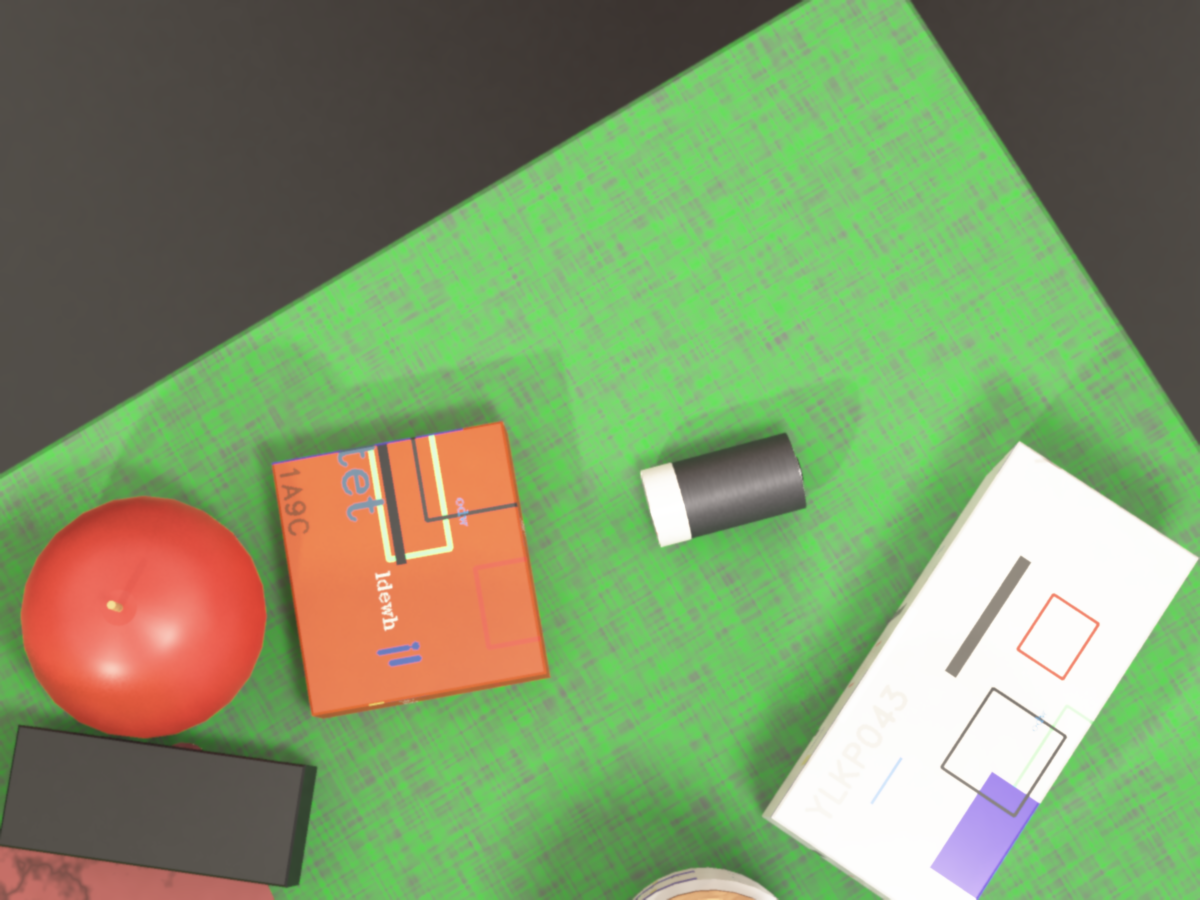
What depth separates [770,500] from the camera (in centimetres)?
77.4

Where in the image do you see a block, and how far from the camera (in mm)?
(158, 806), 760 mm

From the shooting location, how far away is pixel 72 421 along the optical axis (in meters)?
1.663

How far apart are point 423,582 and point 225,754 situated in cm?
8.4

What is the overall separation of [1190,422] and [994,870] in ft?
3.260

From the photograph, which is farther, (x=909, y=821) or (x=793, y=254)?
(x=793, y=254)

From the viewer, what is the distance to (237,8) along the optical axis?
170.4 cm

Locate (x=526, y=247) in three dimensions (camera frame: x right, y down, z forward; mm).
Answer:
(-25, -69, 812)

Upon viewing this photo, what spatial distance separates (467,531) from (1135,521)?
21.2 cm

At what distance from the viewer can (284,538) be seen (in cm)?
77.4

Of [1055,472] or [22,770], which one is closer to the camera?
[1055,472]

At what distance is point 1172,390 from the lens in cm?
164.3

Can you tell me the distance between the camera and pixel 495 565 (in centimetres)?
77.0

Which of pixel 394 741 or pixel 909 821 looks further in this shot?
pixel 394 741

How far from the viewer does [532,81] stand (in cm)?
169.0

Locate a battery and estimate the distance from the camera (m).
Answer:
(724, 489), 0.772 m

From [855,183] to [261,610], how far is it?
247 mm

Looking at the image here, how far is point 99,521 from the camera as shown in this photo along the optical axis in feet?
2.437

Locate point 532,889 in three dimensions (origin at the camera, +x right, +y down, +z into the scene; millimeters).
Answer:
(-22, 144, 781)
